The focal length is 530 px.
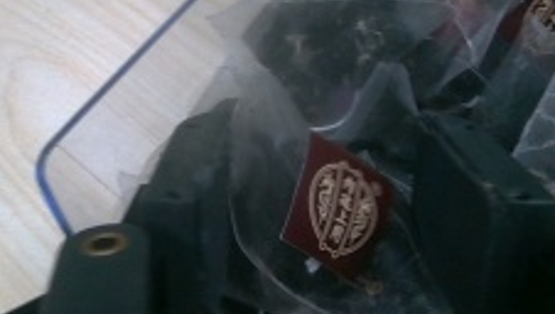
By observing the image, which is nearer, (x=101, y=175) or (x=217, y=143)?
(x=217, y=143)

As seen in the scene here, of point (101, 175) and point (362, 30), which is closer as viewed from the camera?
point (362, 30)

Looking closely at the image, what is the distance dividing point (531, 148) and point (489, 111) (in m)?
0.016

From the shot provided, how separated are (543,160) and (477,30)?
0.033 metres

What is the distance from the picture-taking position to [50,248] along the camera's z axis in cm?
14.9

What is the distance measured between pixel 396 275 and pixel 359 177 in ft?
0.056

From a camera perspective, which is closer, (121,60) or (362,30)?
(362,30)

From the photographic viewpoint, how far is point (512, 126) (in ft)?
0.326

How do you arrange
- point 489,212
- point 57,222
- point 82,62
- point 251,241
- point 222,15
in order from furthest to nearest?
1. point 82,62
2. point 57,222
3. point 222,15
4. point 251,241
5. point 489,212

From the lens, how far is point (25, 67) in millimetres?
175

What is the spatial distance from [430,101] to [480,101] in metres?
0.011

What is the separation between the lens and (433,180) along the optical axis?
0.287ft

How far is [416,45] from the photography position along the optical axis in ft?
0.389

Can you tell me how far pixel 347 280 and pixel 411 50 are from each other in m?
0.055

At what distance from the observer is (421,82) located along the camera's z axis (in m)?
0.120

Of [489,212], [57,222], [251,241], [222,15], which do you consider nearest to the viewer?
[489,212]

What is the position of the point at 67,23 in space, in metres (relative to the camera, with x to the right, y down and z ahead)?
(-0.075, -0.048, 0.185)

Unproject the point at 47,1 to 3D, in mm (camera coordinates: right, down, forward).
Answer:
(-84, -57, 190)

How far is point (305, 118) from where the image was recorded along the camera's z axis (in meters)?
0.130

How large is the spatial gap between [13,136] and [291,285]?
11.1 centimetres

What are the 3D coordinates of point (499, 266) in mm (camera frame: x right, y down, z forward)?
(29, 14, 71)

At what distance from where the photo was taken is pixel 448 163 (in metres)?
0.082

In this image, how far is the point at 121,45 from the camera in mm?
182
